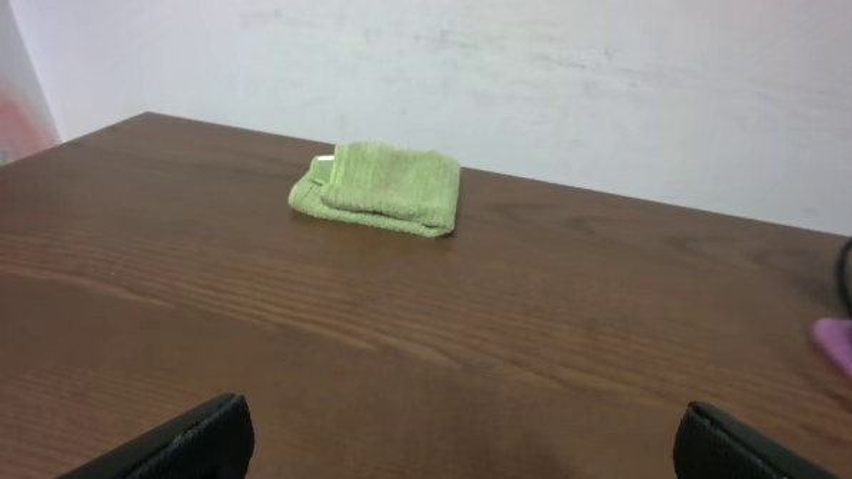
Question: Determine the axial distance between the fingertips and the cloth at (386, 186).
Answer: Roughly 15.5 in.

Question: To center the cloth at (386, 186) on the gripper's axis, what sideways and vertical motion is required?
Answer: You'd move 3.1 in to the left and 2.9 in down.

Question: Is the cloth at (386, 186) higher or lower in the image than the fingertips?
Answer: In the image, the cloth at (386, 186) appears higher than the fingertips.

